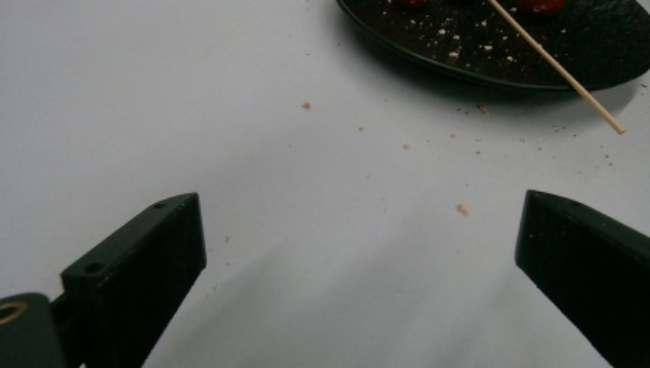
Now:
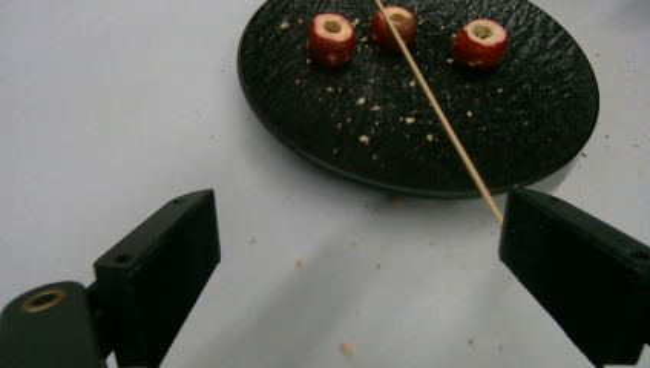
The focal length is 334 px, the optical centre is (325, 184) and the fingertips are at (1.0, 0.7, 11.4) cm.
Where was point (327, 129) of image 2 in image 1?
[419, 45]
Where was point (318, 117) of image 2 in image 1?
[409, 37]
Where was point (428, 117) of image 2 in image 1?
[504, 46]
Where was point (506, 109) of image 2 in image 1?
[572, 44]
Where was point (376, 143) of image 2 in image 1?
[464, 59]
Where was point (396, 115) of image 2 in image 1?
[475, 43]
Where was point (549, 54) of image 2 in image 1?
[605, 5]
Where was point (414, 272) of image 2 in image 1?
[511, 158]
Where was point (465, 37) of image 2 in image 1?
out of view
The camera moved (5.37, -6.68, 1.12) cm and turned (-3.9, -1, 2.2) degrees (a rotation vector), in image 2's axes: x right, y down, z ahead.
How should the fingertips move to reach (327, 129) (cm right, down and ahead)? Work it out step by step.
In image 1: (419, 45)
Lens distortion: small
Corrected for the turn = (419, 45) rotated by (3.9, 1, -2.2) degrees = (422, 13)
Shift in y = 13 - 129 = -116 px
Pixels from centre = 13 - 184 = -171 px
Depth = (focal length * move down - pixels from centre * move ahead) / shift = (334 * (-6.68) - (-171) * 1.12) / (-116) = (-2231.12 - (-191.52)) / (-116) = -2039.6 / (-116) = 17.6 cm
Right of the camera = (x - centre x) * depth / focal length = (327 - 325) * 17.6 / 334 = 0.1 cm
Down from the camera = (y - centre y) * depth / focal length = (129 - 184) * 17.6 / 334 = -2.9 cm
From the fingertips = (right, down, depth) - fingertips = (0.1, -2.9, 17.6) - (1.0, 0.7, 11.4) = (-0.9, -3.6, 6.2) cm
If I closed now, would that point be between the fingertips? no
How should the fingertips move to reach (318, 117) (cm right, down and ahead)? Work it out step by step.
In image 1: (409, 37)
Lens distortion: small
Corrected for the turn = (409, 37) rotated by (3.9, 1, -2.2) degrees = (412, 5)
Shift in y = 5 - 117 = -112 px
Pixels from centre = 5 - 184 = -179 px
Depth = (focal length * move down - pixels from centre * move ahead) / shift = (334 * (-6.68) - (-179) * 1.12) / (-112) = (-2231.12 - (-200.48)) / (-112) = -2030.64 / (-112) = 18.1 cm
Right of the camera = (x - centre x) * depth / focal length = (318 - 325) * 18.1 / 334 = -0.4 cm
Down from the camera = (y - centre y) * depth / focal length = (117 - 184) * 18.1 / 334 = -3.6 cm
From the fingertips = (right, down, depth) - fingertips = (-0.4, -3.6, 18.1) - (1.0, 0.7, 11.4) = (-1.4, -4.3, 6.7) cm
If I closed now, would that point be between the fingertips? no
